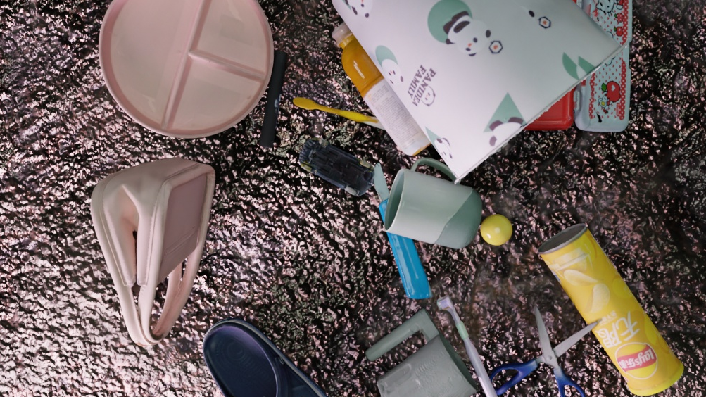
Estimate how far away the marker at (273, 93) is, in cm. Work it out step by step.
Opposite edges: (282, 51), (265, 148)
Real size parallel to the image plane ≈ 13.3 cm
Size in pixels = √((282 − 265)² + (148 − 51)²) = 98 px
Focal length ≈ 650 px
Distance from the camera = focal length × real size ÷ size in pixels = 650 × 13.3 ÷ 98 = 88.2 cm
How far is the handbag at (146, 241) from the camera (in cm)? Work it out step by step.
Opposite edges: (171, 157), (138, 346)
Real size parallel to the image plane ≈ 24.0 cm
Size in pixels = √((171 − 138)² + (346 − 157)²) = 192 px
Distance from the camera = focal length × real size ÷ size in pixels = 650 × 24.0 ÷ 192 = 81.2 cm
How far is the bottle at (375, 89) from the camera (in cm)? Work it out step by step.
Opposite edges: (333, 31), (419, 152)
Real size parallel to the image plane ≈ 18.9 cm
Size in pixels = √((419 − 333)² + (152 − 31)²) = 148 px
Distance from the camera = focal length × real size ÷ size in pixels = 650 × 18.9 ÷ 148 = 83.0 cm
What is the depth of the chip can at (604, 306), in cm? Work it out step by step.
Opposite edges: (556, 233), (663, 390)
Real size parallel to the image plane ≈ 23.9 cm
Size in pixels = √((663 − 556)² + (390 − 233)²) = 190 px
Distance from the camera = focal length × real size ÷ size in pixels = 650 × 23.9 ÷ 190 = 81.8 cm
